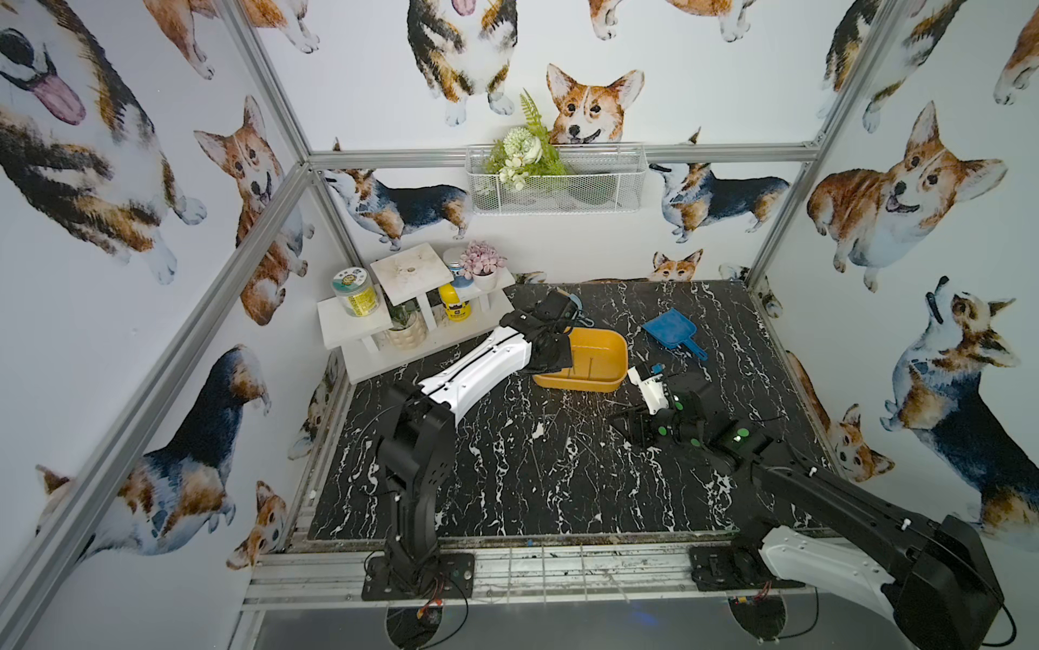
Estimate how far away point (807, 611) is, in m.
0.719
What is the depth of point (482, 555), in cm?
78.5
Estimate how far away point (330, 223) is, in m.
1.049
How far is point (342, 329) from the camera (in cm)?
93.9
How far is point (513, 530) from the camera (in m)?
0.809
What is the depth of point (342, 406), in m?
1.012
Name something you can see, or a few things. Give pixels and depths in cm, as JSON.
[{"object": "blue plastic scoop", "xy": [673, 329], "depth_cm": 113.5}, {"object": "green white artificial plant", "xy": [522, 153], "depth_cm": 80.4}, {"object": "small plant in woven pot", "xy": [407, 332], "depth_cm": 102.3}, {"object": "white tiered shelf", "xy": [415, 313], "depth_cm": 105.0}, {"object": "green lidded glass jar", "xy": [354, 286], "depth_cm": 89.9}, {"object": "pink flowers in white pot", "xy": [479, 262], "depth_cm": 92.9}]
